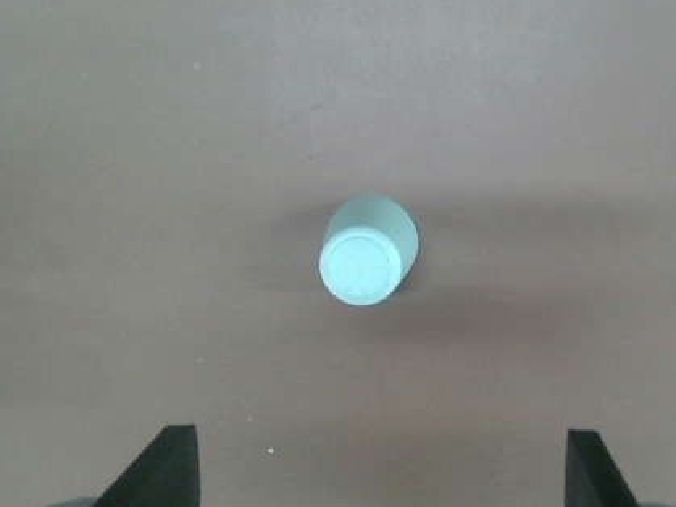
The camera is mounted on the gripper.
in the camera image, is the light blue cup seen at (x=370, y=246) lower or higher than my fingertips In the camera image, the light blue cup seen at (x=370, y=246) appears higher than the fingertips.
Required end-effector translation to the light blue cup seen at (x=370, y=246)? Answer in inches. From the current fingertip position, the light blue cup seen at (x=370, y=246) is reached by moving 1.1 in to the left, 0.4 in up and 10.2 in forward.
